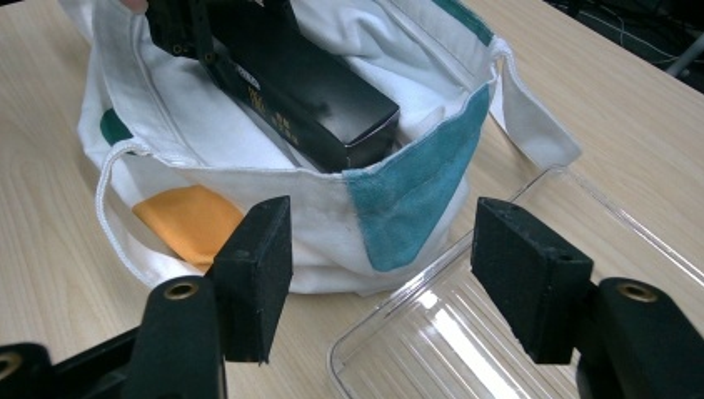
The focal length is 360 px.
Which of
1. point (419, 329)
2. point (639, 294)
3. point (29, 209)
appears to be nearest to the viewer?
point (639, 294)

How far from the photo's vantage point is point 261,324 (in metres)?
0.072

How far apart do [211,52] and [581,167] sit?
29.2 cm

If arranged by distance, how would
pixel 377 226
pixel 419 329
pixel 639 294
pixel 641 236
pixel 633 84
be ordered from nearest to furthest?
pixel 639 294, pixel 377 226, pixel 419 329, pixel 641 236, pixel 633 84

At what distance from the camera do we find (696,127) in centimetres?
32.8

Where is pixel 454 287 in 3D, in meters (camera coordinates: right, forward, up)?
(0.065, 0.229, -0.056)

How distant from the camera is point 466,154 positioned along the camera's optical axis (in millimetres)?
177

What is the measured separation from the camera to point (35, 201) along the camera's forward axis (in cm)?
24.0

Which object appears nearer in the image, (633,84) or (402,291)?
(402,291)

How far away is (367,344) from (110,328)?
145 mm

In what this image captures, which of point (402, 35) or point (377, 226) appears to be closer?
point (377, 226)

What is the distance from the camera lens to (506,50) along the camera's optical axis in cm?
17.5

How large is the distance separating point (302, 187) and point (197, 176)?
0.061 metres

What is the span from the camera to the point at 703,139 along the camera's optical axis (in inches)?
12.60

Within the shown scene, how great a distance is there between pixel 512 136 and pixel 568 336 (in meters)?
0.154

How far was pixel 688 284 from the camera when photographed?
24.3cm

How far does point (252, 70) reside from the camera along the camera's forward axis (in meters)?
0.239

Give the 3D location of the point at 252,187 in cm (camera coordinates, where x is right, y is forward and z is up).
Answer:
(-4.4, 16.2, 0.5)

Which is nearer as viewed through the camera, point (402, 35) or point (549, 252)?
point (549, 252)

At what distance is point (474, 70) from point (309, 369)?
19.5cm

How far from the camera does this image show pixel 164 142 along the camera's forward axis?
8.32 inches

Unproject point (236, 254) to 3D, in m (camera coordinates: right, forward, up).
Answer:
(-0.023, 0.071, -0.011)

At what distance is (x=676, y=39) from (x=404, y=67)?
6.115 ft
